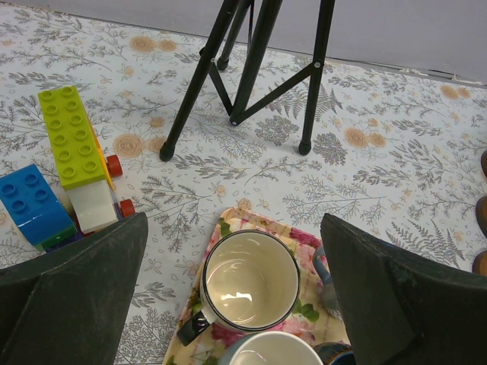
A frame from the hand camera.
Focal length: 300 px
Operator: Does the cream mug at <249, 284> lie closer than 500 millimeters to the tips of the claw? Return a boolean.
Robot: True
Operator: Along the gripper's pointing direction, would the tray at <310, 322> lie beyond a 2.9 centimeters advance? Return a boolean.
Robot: False
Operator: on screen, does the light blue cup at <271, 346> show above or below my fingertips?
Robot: The light blue cup at <271, 346> appears below the fingertips in the shot.
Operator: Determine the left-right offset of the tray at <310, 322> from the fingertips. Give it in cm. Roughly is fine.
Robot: Roughly 8 centimeters right.
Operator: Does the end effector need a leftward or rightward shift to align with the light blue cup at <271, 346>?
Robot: Should be right.
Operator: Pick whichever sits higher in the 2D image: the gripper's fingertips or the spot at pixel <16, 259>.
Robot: In the 2D image, the gripper's fingertips appear higher than the spot at pixel <16, 259>.
